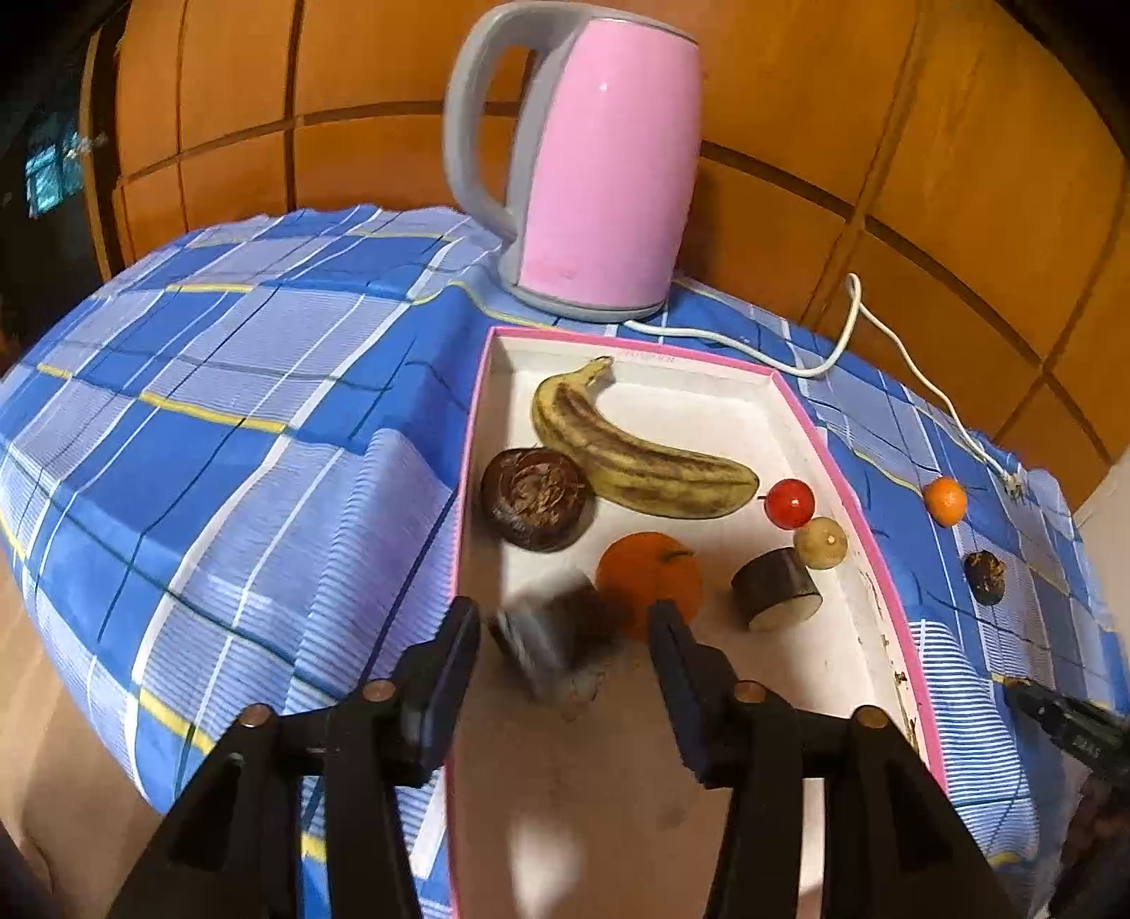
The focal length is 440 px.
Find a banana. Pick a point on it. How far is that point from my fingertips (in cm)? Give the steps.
Where the fingertips would meet: pixel (560, 606), depth ≈ 13.1 cm
Banana: pixel (657, 480), depth ≈ 17.8 cm
Forward = object depth − fingertip depth = 17.8 − 13.1 = 4.7 cm
Right of the fingertips ≈ 4.0 cm
Down from the fingertips ≈ -4.0 cm
Distance = √(forward² + right² + down²) = √(4.7² + 4.0² + (-4.0)²) = 7.4 cm
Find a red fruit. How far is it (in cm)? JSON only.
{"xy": [790, 502], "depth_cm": 19.1}
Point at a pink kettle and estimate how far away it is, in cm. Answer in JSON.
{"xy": [590, 221], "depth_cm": 24.8}
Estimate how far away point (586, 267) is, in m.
0.273
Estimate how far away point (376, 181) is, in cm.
43.3
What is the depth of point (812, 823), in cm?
11.0
